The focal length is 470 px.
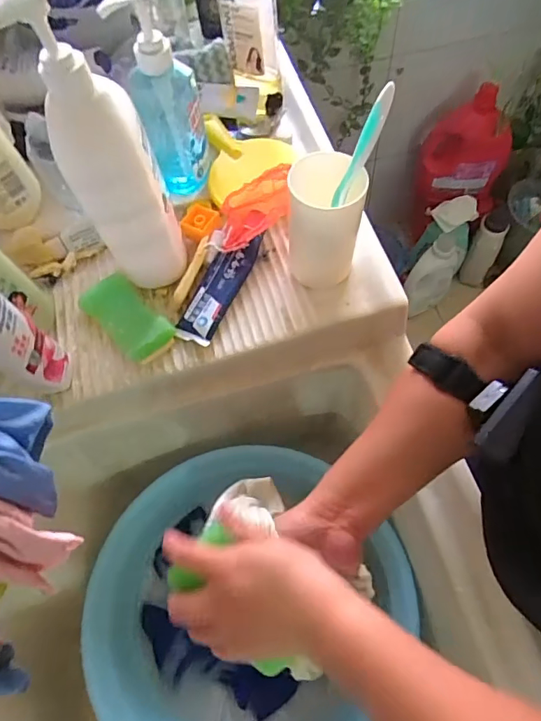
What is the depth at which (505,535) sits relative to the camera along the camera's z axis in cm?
35.0

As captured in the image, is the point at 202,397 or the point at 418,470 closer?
the point at 418,470

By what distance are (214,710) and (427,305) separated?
140.3 centimetres

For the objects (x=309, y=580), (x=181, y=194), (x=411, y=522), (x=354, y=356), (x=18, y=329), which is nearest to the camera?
(x=309, y=580)

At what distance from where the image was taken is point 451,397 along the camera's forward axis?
0.362 metres

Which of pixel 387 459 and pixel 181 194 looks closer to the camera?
pixel 387 459

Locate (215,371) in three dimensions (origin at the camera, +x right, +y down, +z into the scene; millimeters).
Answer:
(-56, 14, 488)

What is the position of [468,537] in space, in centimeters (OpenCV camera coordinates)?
(17.3, 15.5, 39.8)

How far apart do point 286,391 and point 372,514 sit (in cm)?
20.0

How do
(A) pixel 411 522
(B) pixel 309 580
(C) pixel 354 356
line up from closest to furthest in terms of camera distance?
(B) pixel 309 580
(A) pixel 411 522
(C) pixel 354 356

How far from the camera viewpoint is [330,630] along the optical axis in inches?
11.65

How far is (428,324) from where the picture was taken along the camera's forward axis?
1.654 meters

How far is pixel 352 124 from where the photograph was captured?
136.1 cm

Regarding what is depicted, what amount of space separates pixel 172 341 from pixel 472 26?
51.04 inches

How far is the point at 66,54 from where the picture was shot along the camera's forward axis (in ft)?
1.168

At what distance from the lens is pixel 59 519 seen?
55.4cm

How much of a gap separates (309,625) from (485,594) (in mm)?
165

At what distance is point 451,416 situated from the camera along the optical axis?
366 mm

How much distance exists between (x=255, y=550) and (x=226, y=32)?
616mm

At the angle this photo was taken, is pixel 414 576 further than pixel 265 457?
No

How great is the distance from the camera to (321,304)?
49.1cm

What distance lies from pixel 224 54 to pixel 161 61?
0.194m

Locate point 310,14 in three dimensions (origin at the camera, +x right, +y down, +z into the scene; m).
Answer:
(0.088, -0.732, 1.040)
